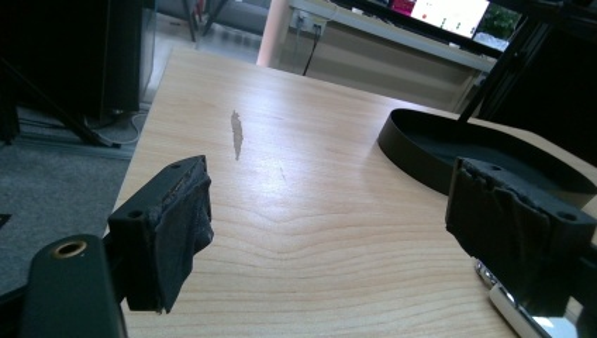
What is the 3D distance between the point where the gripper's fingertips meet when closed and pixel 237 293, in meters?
0.079

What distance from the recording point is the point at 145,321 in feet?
0.405

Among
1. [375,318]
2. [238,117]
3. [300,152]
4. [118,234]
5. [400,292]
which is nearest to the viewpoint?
[118,234]

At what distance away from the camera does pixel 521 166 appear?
1.478 feet

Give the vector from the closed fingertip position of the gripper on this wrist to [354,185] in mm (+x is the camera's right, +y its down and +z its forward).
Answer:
(40, 12, 163)

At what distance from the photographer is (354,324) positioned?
0.153 meters

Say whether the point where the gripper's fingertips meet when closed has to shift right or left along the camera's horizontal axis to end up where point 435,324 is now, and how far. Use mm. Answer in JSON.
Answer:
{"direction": "right", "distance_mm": 66}

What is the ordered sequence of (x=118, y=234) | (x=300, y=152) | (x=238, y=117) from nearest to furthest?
(x=118, y=234), (x=300, y=152), (x=238, y=117)

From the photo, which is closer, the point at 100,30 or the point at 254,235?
the point at 254,235

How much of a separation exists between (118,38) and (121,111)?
35.0 centimetres

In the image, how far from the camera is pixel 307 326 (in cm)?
14.5

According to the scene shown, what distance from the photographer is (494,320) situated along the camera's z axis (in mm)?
186

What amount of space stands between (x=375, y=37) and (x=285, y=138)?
1.085m

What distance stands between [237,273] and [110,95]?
55.30 inches

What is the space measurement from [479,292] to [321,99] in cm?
34.1

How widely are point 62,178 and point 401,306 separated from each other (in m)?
1.187

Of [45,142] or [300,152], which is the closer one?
[300,152]

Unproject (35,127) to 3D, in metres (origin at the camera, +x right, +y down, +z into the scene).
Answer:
(-1.020, -0.162, 1.176)

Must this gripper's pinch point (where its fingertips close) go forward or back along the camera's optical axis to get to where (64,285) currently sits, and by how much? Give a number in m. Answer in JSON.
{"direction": "back", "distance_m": 0.058}

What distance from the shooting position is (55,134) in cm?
118.2

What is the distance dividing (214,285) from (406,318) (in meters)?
0.104

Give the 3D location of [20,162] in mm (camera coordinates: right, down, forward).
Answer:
(-923, -22, 1006)

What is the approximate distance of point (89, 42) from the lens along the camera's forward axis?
3.711ft

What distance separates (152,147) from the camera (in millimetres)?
225

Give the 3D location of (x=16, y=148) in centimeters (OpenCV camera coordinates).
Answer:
(-97.9, -7.2, 105.1)

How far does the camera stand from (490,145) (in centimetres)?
46.5

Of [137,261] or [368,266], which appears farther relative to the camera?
[368,266]
